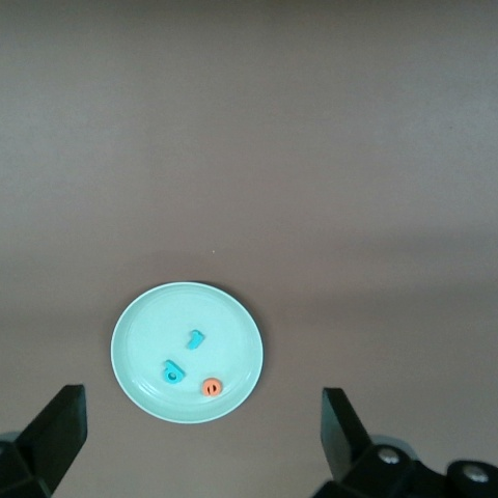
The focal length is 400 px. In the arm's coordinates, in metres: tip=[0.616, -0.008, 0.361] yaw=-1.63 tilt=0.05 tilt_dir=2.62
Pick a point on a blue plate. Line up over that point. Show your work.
Blue plate: pixel (184, 334)
Spot straight below the gripper: (228, 252)
Error right in the image ~ -0.061 m
Error up in the image ~ -0.111 m
Image right, in the arm's axes = (cos(yaw), sin(yaw)) = (cos(-1.63), sin(-1.63)) = (-0.059, -0.998)
Image up, in the arm's axes = (-sin(yaw), cos(yaw)) = (0.998, -0.059)
Move = error right * image right + error up * image up = -0.061 * (-0.059, -0.998) + (-0.111) * (0.998, -0.059) = (-0.107, 0.067) m
Goal = tip + move = (0.616, -0.008) + (-0.107, 0.067) = (0.509, 0.059) m
Distance to move = sqrt((-0.107)**2 + 0.067**2) = 0.126 m
Lined up already (within 0.02 m)? 0.126 >= 0.02, so no
